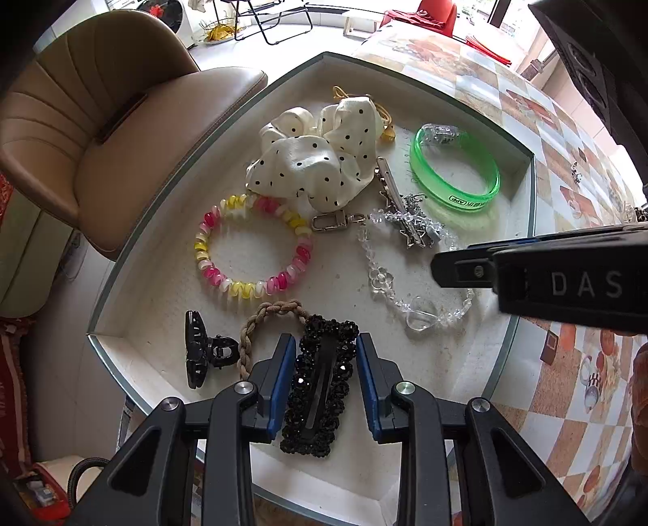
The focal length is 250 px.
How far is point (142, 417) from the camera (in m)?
0.114
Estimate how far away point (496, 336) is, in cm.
11.5
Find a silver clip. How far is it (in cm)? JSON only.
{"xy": [340, 219], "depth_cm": 14.4}
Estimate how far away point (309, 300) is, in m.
0.136
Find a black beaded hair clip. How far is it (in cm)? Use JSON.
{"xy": [322, 366], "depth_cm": 11.8}
